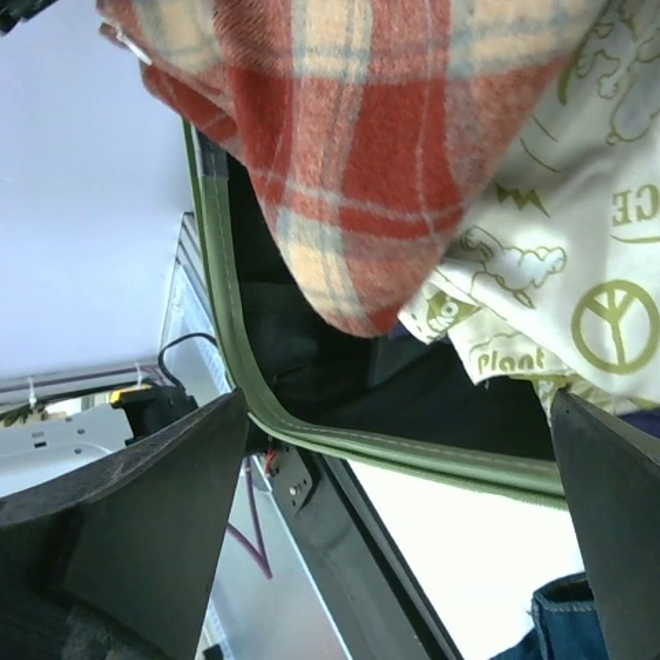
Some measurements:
Question: Tell me whether the white printed fabric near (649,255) is left or right of the end effector.
Answer: Right.

Question: Quick one: depth of the plaid cloth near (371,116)? Spell it out.
Answer: One hundred seventy-six millimetres.

Question: In the approach direction, what's the distance between the fingertips and the white printed fabric? Spell it out.
Answer: Forty-nine millimetres.

